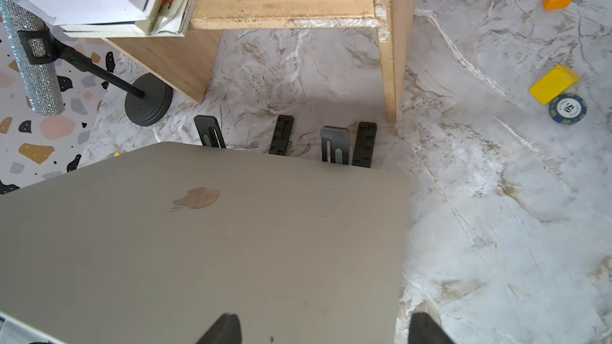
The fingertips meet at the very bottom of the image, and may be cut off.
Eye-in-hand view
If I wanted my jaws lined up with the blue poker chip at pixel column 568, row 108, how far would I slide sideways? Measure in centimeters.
Right by 32 centimeters

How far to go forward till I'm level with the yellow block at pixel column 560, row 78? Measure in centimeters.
Roughly 31 centimeters

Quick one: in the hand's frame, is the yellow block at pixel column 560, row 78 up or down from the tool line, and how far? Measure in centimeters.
Up by 3 centimeters

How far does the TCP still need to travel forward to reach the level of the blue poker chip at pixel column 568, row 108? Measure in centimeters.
Roughly 30 centimeters

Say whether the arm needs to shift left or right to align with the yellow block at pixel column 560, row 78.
Right

